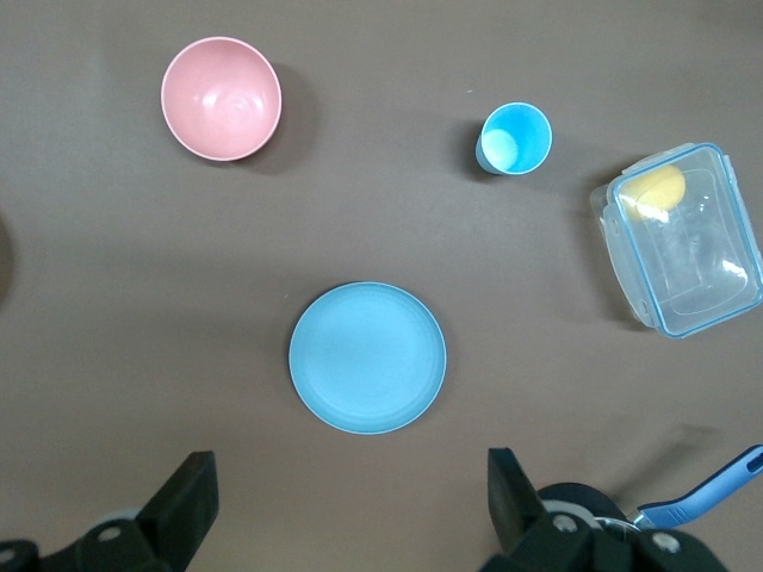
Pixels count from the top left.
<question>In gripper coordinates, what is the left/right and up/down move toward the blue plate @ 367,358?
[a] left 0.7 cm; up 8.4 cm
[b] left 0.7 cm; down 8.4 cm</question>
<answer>[b] left 0.7 cm; down 8.4 cm</answer>
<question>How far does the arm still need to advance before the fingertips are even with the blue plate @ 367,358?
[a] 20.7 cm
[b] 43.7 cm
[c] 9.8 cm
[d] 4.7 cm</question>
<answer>[b] 43.7 cm</answer>
